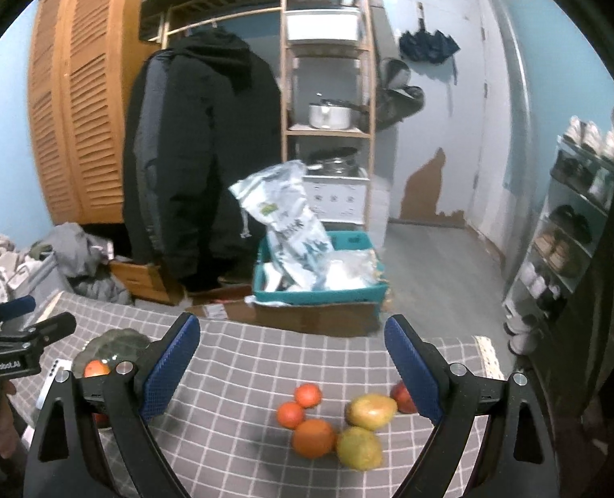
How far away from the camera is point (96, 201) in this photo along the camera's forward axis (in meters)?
0.722

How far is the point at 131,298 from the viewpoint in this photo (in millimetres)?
957

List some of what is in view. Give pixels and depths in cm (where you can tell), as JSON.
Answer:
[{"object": "white card", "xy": [50, 377]}, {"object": "plate", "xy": [113, 341], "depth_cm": 41.5}, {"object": "red apple", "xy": [399, 396], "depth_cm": 32.5}]

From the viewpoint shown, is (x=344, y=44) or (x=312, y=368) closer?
(x=312, y=368)

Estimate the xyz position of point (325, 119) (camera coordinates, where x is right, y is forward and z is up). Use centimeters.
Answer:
(6.6, 74.4, 42.7)

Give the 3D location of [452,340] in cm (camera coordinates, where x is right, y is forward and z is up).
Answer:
(29.9, 41.9, -18.5)

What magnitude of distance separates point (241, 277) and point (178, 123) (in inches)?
25.90

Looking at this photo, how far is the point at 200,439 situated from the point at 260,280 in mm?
451

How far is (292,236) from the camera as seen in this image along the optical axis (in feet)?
2.156

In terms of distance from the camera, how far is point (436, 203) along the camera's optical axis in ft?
5.317

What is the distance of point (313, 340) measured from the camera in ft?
1.472

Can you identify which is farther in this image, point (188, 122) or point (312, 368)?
point (188, 122)

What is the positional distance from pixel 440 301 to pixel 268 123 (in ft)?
3.476

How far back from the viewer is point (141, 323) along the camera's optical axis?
1.506 ft

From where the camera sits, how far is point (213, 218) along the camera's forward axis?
2.414 feet

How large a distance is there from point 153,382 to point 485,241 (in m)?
1.945

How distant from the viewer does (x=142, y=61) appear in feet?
1.734

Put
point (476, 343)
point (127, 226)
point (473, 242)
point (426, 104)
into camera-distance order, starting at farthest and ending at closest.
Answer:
1. point (473, 242)
2. point (426, 104)
3. point (127, 226)
4. point (476, 343)
